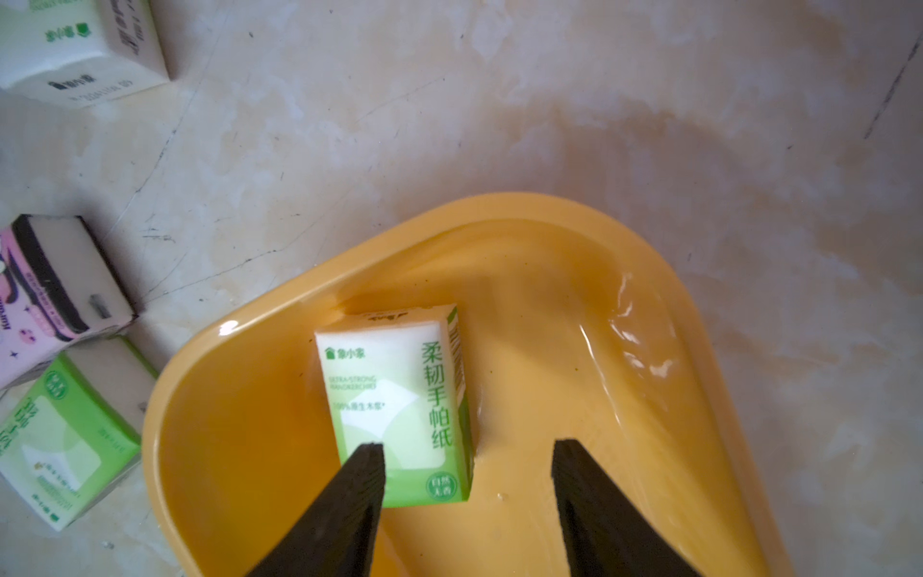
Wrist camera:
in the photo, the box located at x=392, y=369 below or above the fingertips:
above
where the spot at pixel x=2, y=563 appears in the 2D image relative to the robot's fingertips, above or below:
below
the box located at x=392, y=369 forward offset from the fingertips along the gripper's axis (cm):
3.2
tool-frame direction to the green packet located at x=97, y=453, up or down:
down
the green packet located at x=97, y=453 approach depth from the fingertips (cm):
3.6
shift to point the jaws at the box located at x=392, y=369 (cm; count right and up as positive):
-2.7, 0.8
